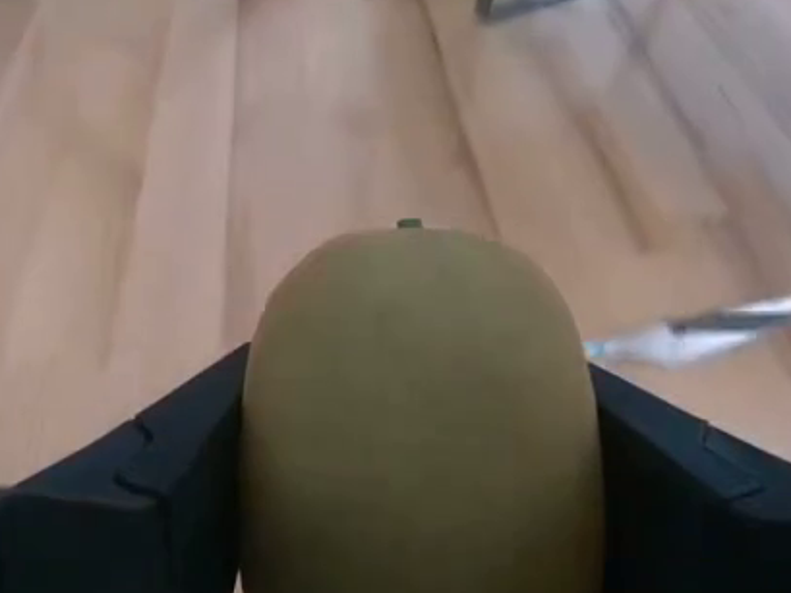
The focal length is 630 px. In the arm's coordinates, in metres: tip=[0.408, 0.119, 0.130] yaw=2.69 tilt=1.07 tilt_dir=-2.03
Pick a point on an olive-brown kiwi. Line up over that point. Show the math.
Olive-brown kiwi: pixel (420, 414)
Spot straight below the gripper: (414, 367)
Gap right in the picture ≈ -0.003 m
Gap up in the picture ≈ -0.023 m
Picture right, in the arm's axes = (cos(yaw), sin(yaw)) = (cos(2.69), sin(2.69)) = (-0.900, 0.436)
Picture up, in the arm's axes = (-sin(yaw), cos(yaw)) = (-0.436, -0.900)
Move = gap right × picture right + gap up × picture up = -0.003 × (-0.900, 0.436) + (-0.023) × (-0.436, -0.900) = (0.013, 0.019) m
Goal = tip + move = (0.408, 0.119) + (0.013, 0.019) = (0.421, 0.138) m
Distance to move = √(0.013² + 0.019²) = 0.023 m
Lined up already (within 0.02 m)? 0.023 ≥ 0.02, so no
